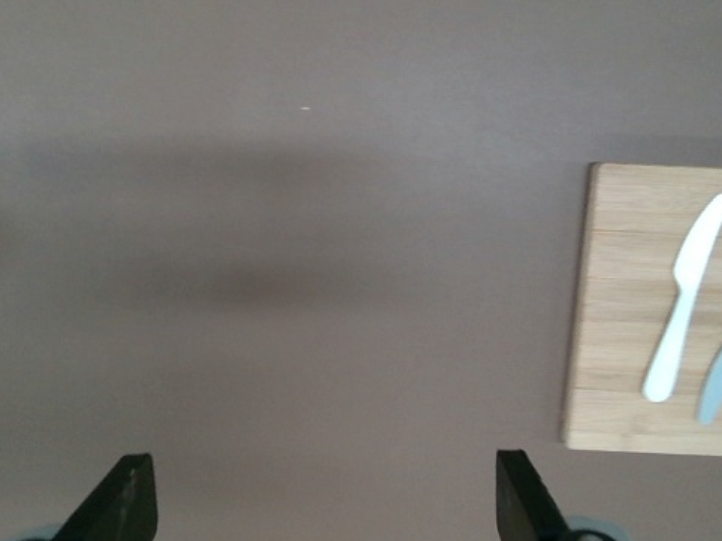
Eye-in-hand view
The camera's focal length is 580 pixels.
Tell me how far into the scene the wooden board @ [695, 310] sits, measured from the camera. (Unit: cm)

Roughly 45.9 cm from the viewpoint.

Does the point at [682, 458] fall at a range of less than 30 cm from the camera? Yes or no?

No.

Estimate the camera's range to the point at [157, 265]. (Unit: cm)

It's roughly 47.3 cm from the lens.

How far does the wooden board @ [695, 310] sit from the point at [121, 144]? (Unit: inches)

I get 18.7 in.

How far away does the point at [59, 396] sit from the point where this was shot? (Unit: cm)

Close to 49.7 cm.

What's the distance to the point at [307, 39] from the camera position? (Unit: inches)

17.1 in, roughly.

